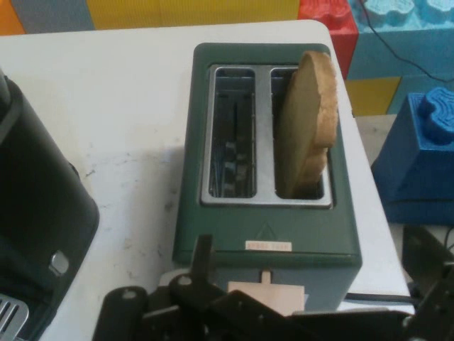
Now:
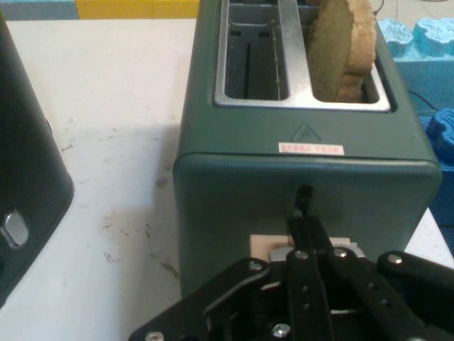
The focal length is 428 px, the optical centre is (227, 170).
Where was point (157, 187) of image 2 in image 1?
[166, 210]
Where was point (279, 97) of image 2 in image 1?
[253, 180]
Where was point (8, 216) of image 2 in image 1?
[54, 256]
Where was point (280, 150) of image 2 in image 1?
[246, 248]
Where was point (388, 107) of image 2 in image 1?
[330, 203]
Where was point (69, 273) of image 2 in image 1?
[101, 288]
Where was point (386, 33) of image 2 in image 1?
[387, 2]
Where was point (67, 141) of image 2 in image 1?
[89, 166]
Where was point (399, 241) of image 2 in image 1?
[337, 294]
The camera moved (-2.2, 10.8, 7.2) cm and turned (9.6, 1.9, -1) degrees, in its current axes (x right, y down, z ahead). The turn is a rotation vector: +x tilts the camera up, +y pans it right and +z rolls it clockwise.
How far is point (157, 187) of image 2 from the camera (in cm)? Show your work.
In image 1: (166, 210)
Lens distortion: small
Corrected for the turn = (166, 210) rotated by (-9.6, -1.9, 1) degrees = (148, 283)
Parallax in y = 283 - 187 = 96 px
Pixels from centre = 283 - 170 = 113 px
Depth = (focal length × move down - pixels from centre × move ahead) / parallax = (428 × 10.8 - 113 × 7.2) / 96 = (4622.4 - 813.6) / 96 = 3808.8 / 96 = 39.7 cm
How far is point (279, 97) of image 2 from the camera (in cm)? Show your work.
In image 1: (253, 180)
Lens distortion: small
Corrected for the turn = (253, 180) rotated by (-9.6, -1.9, 1) degrees = (238, 253)
Parallax in y = 253 - 97 = 156 px
Pixels from centre = 253 - 170 = 83 px
Depth = (focal length × move down - pixels from centre × move ahead) / parallax = (428 × 10.8 - 83 × 7.2) / 156 = (4622.4 - 597.6) / 156 = 4024.8 / 156 = 25.8 cm
